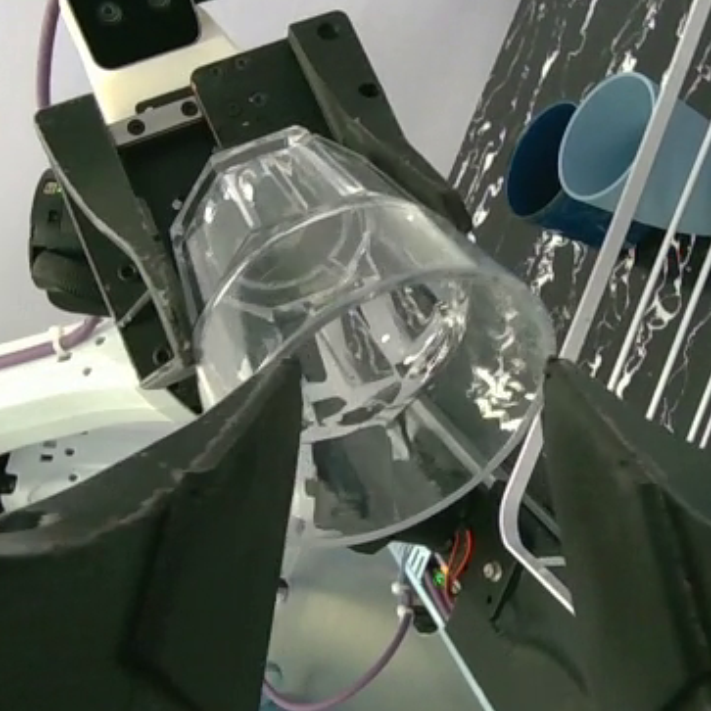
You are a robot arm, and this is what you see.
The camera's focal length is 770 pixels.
Would the light blue cup located at x=610, y=122 get closer to the centre if the camera's view shifted right? yes
To extend this photo's scene beyond the dark blue cup located at x=537, y=165, continuing away from the gripper, should I add canvas on the right or left edge? right
